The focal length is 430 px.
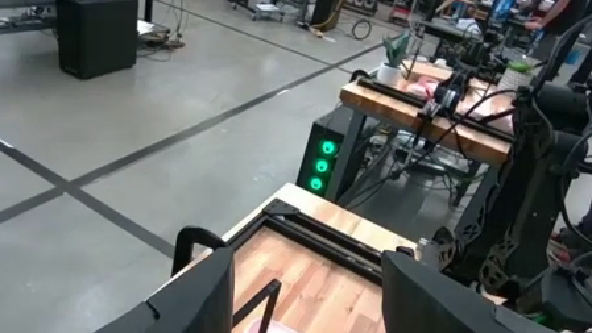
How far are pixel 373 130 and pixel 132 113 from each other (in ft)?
5.78

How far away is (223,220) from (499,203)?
1.72 meters

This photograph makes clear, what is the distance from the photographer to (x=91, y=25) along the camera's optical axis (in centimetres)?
317.8

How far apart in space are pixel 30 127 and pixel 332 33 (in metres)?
4.56

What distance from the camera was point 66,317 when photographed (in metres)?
1.52

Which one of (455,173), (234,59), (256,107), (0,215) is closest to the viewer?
(0,215)

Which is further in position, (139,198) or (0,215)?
(139,198)

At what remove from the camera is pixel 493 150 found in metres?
1.60

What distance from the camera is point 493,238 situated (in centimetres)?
69.5

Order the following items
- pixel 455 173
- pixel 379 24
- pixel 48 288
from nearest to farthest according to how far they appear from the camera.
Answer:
pixel 48 288
pixel 455 173
pixel 379 24

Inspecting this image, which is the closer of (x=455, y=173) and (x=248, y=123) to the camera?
(x=455, y=173)

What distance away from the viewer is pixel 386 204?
2.59m

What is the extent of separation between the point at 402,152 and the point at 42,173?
2.19m

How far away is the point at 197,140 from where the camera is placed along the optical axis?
294.1 cm

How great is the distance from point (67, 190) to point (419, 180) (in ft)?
7.15

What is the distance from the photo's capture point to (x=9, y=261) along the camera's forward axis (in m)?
1.68

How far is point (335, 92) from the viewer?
14.499 feet

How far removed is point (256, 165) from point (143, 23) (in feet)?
8.55

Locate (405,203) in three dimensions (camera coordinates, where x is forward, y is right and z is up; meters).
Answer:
(2.643, 0.667, -0.230)

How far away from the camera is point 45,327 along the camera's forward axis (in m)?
1.47

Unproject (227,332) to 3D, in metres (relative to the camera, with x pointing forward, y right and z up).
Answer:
(0.091, -0.015, -0.037)

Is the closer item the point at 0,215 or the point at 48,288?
the point at 48,288

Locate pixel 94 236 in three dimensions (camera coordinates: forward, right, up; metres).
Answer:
(1.922, -0.941, -0.325)
